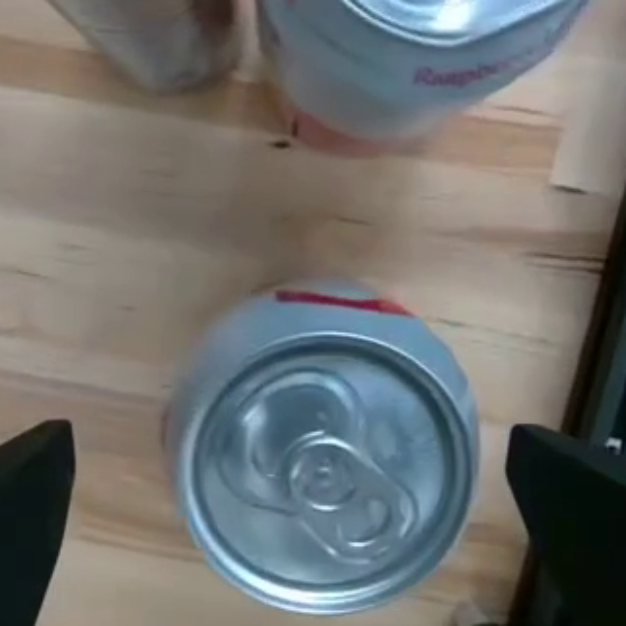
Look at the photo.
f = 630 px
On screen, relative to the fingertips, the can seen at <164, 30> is higher.
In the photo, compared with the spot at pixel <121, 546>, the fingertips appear higher.
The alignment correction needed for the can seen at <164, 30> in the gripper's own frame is 32 mm to the left and 73 mm up.
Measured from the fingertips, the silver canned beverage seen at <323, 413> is 6 mm away.
